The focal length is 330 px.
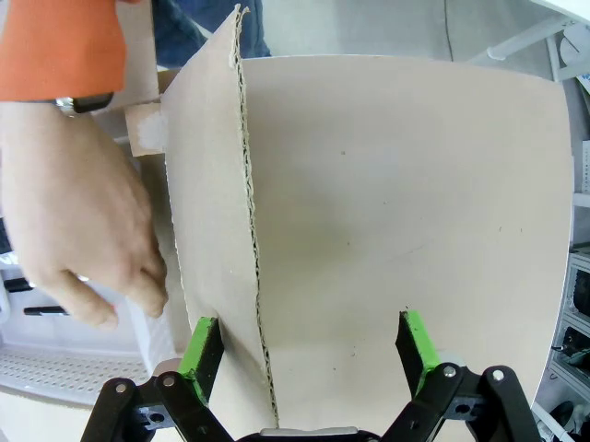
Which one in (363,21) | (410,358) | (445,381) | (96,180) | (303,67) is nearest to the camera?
(445,381)

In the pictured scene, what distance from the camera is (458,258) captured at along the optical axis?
0.320m

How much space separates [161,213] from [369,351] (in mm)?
255

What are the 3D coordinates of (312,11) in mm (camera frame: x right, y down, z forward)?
(57, -745, 972)

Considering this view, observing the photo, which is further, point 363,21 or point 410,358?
point 363,21

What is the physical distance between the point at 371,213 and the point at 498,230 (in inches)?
5.88

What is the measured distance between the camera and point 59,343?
12.63 inches

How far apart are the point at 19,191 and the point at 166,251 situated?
17.4cm

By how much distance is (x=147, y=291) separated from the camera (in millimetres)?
211

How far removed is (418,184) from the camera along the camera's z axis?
308 mm

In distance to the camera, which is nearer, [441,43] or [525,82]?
[525,82]

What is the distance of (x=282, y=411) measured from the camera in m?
0.343

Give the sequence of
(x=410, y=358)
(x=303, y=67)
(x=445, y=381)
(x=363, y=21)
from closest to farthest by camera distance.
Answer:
(x=445, y=381)
(x=410, y=358)
(x=303, y=67)
(x=363, y=21)

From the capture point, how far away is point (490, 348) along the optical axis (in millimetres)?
338

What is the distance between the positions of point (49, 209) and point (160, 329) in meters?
0.198

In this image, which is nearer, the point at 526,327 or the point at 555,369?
the point at 526,327

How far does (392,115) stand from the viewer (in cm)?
29.7

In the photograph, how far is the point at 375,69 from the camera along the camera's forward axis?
29.0 centimetres

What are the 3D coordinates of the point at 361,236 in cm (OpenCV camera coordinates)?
(6.3, 0.8, 31.4)

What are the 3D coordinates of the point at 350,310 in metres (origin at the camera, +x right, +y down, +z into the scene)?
(0.056, 0.083, 0.326)

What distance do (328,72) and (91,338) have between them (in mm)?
385

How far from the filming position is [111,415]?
76 mm

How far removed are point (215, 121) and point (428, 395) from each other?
4.75 inches
